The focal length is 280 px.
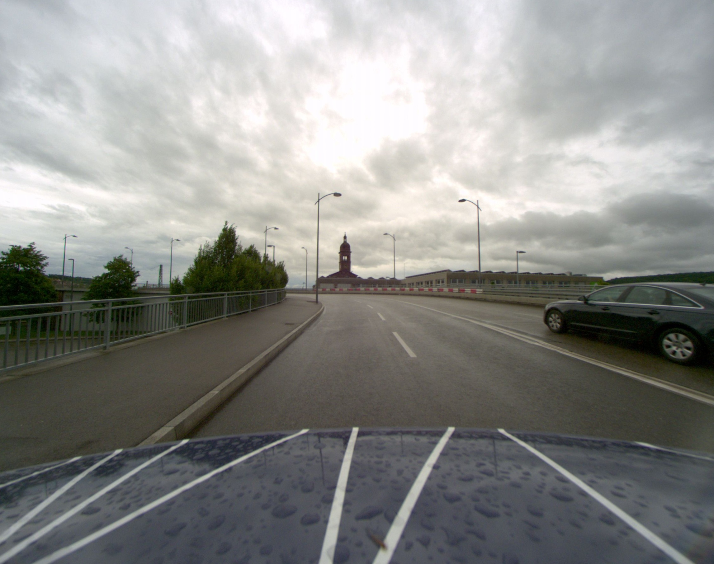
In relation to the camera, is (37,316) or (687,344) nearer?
(37,316)

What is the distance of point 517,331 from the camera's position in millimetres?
8762

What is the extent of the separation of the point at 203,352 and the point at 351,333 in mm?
4559

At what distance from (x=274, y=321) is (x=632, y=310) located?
1043 centimetres

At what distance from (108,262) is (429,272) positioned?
62.2 m

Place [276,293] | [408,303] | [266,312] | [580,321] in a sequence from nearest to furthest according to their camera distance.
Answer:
[580,321] < [266,312] < [276,293] < [408,303]

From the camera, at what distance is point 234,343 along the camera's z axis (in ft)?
23.8

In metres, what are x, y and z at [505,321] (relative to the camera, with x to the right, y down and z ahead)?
(5.79, 1.55, 11.05)

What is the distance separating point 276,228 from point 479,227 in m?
24.2

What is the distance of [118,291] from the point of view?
129 feet

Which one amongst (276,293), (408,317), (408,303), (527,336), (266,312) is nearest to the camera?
(527,336)

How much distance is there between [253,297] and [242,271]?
4.43 ft

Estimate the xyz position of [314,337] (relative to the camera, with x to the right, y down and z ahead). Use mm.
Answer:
(-1358, 1778, 9102)

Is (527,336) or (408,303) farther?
(408,303)

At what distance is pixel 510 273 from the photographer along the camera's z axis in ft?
217

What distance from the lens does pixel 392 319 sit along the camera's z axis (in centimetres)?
1258

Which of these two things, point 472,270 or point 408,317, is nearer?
point 408,317

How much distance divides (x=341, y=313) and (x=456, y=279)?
5717 cm

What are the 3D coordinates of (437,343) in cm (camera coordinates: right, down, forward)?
(217, 165, 759)

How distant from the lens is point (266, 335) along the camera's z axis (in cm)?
842

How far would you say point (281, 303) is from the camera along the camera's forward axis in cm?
1996

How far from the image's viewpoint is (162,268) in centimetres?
7580

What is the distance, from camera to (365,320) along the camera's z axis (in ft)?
41.5
